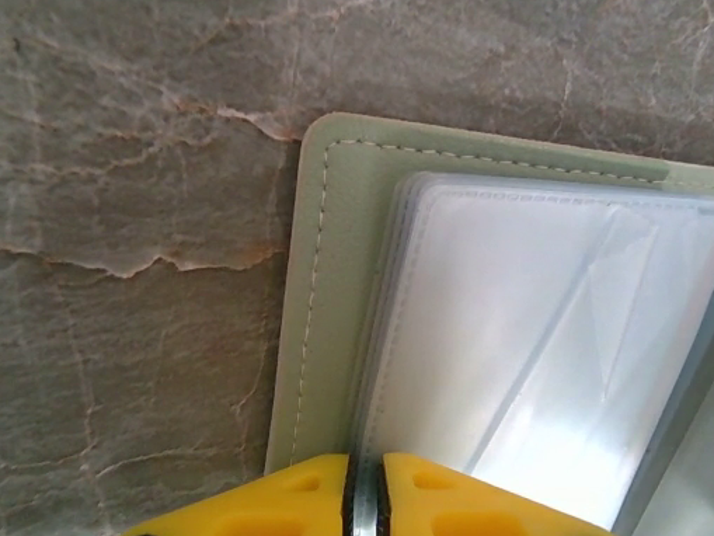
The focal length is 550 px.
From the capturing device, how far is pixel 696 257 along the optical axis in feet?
0.324

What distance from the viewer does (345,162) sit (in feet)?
0.256

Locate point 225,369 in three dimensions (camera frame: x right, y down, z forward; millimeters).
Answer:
(-20, 16, 85)

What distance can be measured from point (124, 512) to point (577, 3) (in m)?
0.106

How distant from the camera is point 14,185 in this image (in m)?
0.067

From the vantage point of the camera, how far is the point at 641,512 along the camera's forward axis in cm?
12.3

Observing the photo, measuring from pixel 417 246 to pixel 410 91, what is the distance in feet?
0.072

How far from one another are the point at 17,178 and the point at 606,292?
0.292 ft

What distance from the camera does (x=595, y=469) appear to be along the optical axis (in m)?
0.109

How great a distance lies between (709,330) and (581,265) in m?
0.039

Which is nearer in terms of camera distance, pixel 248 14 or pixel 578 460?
pixel 248 14

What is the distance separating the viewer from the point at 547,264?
8.7 centimetres

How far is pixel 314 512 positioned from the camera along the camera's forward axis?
0.227ft

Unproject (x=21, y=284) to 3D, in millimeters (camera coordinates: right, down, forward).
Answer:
(-43, 2, 71)

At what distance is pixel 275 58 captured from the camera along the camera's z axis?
7.2 cm

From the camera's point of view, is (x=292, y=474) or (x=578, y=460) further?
(x=578, y=460)

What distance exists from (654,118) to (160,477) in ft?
0.336

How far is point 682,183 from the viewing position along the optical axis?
10.0cm

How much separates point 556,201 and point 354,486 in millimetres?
55

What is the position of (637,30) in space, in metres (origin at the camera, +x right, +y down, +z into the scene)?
(0.045, -0.038, 0.088)
